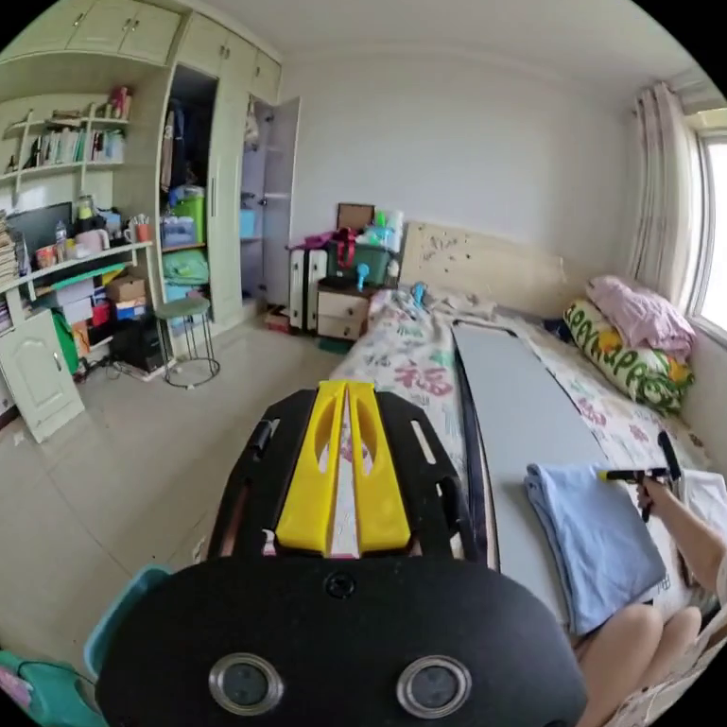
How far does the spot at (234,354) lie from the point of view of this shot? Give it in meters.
Approximately 3.013 m.

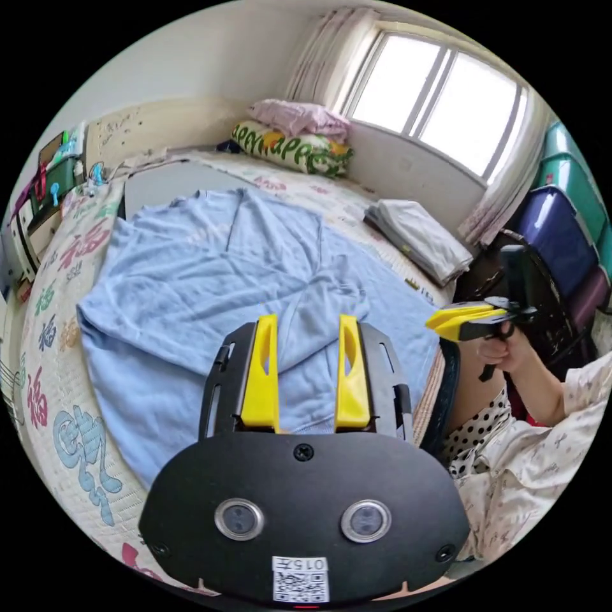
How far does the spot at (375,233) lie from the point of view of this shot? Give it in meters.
Approximately 0.934 m.

